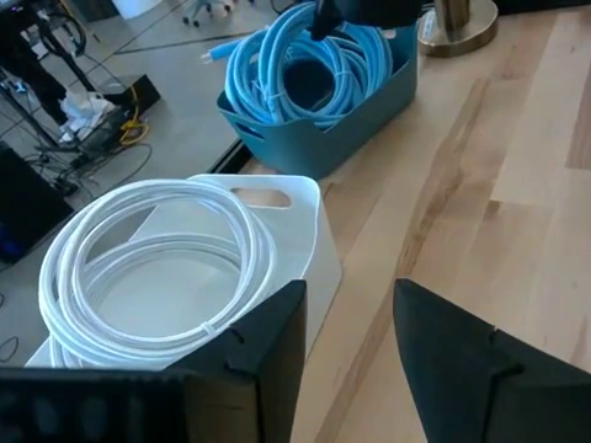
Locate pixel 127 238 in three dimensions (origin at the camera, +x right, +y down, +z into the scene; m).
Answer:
(-0.122, 0.012, 0.294)

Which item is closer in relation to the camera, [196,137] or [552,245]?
[552,245]

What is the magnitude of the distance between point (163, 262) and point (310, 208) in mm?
115

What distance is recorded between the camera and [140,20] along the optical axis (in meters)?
5.02

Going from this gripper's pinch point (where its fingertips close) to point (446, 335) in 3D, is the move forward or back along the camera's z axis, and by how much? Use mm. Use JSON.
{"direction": "back", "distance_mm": 38}

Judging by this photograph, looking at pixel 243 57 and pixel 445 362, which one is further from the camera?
pixel 243 57

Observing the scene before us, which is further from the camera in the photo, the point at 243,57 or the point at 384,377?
the point at 243,57

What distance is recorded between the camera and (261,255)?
0.26 metres

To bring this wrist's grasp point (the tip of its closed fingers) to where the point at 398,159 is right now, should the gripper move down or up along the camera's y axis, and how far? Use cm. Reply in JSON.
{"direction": "up", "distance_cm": 7.9}

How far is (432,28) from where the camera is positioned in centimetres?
49.0

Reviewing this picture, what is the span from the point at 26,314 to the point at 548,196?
2.18 m

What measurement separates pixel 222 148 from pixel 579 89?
84.08 inches

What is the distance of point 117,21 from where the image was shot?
5036mm

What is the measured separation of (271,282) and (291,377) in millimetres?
162

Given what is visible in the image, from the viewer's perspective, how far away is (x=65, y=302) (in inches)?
9.18

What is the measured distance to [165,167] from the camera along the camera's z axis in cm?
240.8

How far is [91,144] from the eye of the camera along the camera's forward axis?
2.86 metres

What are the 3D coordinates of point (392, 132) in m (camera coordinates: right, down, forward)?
(0.100, -0.092, 0.409)

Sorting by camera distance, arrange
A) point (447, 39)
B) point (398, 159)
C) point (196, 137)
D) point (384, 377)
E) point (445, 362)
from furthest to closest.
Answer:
1. point (196, 137)
2. point (447, 39)
3. point (398, 159)
4. point (384, 377)
5. point (445, 362)

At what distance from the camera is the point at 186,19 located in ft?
14.83

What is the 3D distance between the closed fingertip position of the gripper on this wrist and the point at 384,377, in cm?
15.8

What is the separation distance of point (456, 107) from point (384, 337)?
0.846ft

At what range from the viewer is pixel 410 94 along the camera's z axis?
425 millimetres

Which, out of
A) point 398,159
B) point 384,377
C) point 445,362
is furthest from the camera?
point 398,159

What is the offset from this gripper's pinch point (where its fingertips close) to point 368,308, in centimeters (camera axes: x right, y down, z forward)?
(3.8, 4.1, 17.0)

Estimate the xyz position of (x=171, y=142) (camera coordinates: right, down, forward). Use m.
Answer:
(-0.807, -0.519, 2.637)

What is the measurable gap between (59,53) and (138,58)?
4.283ft
